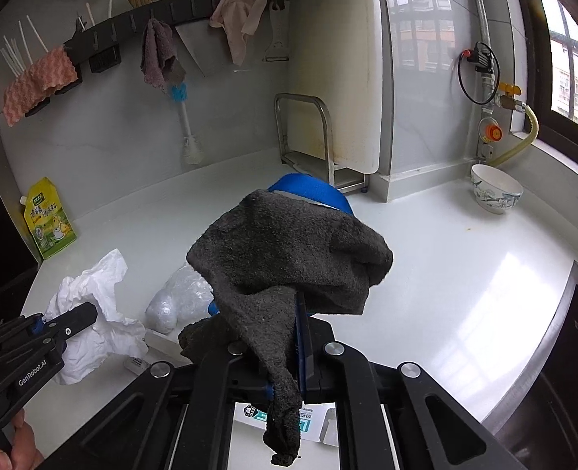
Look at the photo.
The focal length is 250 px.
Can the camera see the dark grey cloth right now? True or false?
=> true
